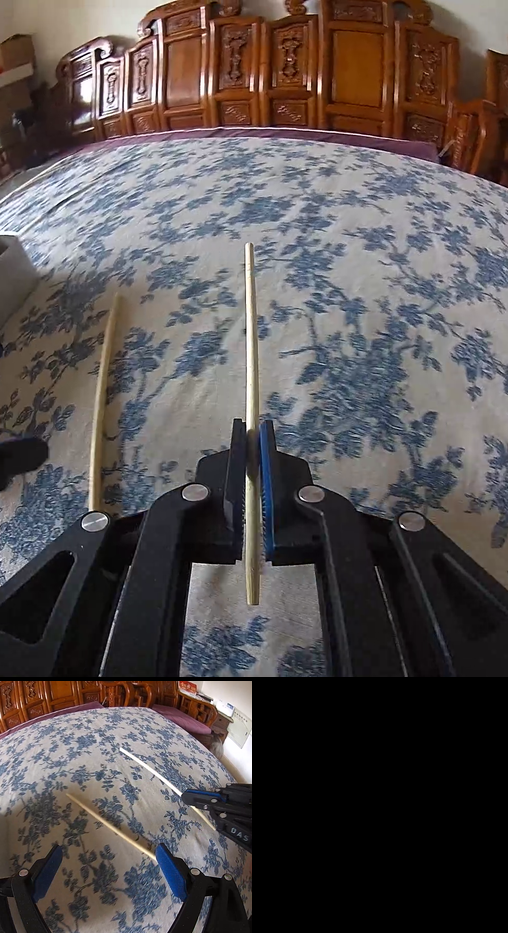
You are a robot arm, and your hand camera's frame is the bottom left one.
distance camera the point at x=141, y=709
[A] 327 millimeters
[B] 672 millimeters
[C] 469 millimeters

[C] 469 millimeters

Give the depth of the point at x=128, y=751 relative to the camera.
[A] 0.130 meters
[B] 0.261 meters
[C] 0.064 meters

[B] 0.261 meters

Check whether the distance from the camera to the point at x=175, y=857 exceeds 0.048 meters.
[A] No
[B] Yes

[B] Yes

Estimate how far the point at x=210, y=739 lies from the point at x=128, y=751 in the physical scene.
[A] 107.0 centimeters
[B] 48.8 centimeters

[A] 107.0 centimeters

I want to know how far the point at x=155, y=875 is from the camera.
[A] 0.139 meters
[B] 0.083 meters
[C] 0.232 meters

[A] 0.139 meters

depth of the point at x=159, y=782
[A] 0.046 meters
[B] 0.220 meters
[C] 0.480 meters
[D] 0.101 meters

[B] 0.220 meters

